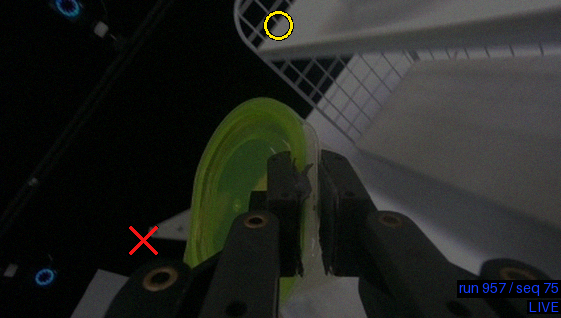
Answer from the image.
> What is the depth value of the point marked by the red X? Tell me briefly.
118.4 cm, roughly.
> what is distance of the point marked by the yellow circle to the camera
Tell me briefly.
31.9 cm.
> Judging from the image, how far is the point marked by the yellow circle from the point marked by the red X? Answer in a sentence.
The distance is about 114.1 cm.
